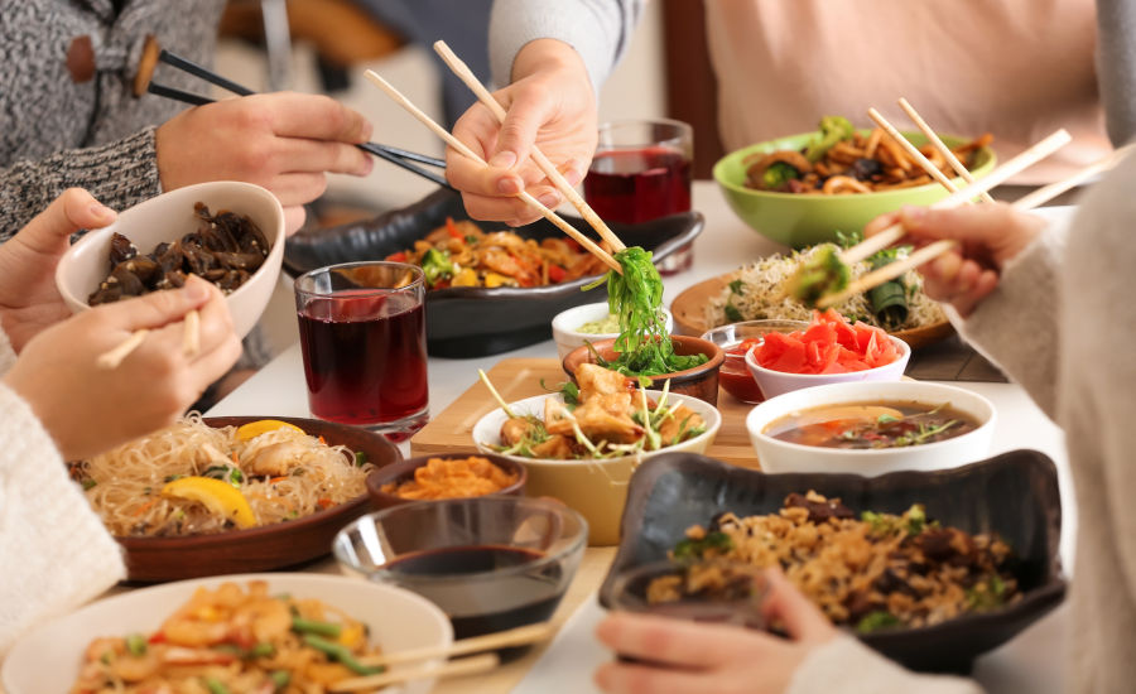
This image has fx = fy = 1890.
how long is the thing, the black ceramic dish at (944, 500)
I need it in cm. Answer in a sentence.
I make the black ceramic dish at (944, 500) about 22.1 cm.

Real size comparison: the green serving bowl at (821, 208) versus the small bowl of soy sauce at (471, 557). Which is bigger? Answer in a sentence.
my pick is the green serving bowl

